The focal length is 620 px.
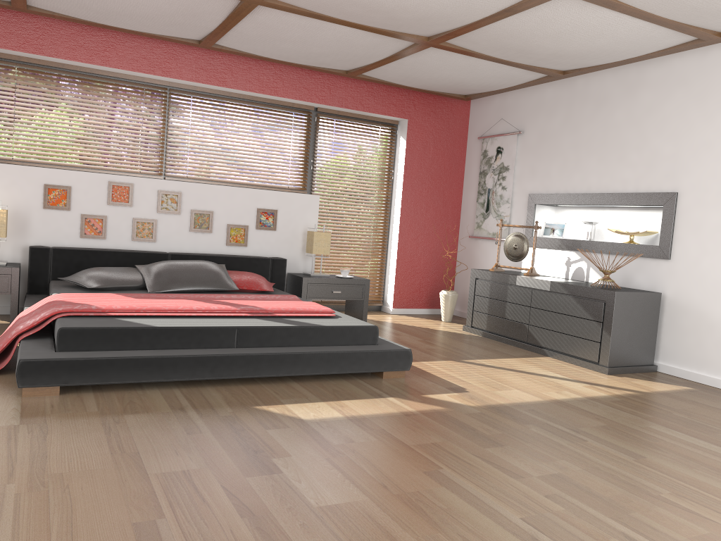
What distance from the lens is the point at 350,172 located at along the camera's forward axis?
6683mm

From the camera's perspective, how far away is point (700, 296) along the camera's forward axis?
178 inches

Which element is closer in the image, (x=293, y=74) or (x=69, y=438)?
(x=69, y=438)

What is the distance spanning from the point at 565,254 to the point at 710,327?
4.91 ft

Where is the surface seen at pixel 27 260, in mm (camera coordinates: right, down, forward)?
(-2700, -83, 5067)

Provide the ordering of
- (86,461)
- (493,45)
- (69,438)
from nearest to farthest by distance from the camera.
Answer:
(86,461) < (69,438) < (493,45)

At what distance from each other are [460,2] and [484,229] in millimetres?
3207

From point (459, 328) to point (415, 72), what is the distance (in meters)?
2.47

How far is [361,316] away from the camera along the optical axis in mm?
6057

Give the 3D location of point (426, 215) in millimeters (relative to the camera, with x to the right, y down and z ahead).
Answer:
(727, -603, 6897)

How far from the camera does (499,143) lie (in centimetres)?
653

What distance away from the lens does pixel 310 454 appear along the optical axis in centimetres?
252

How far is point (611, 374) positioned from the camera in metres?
4.53

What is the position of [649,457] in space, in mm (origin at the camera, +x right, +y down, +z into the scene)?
(1299, 840, 2807)

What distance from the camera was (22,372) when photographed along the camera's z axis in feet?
9.61

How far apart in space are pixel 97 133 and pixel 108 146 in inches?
5.5

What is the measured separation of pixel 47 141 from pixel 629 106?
487 centimetres

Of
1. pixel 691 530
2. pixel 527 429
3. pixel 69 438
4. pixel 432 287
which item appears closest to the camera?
pixel 691 530

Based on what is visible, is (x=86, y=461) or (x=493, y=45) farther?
(x=493, y=45)

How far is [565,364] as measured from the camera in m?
4.78

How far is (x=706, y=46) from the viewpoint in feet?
14.9

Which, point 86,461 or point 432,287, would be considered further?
point 432,287

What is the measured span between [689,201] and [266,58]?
3695 millimetres
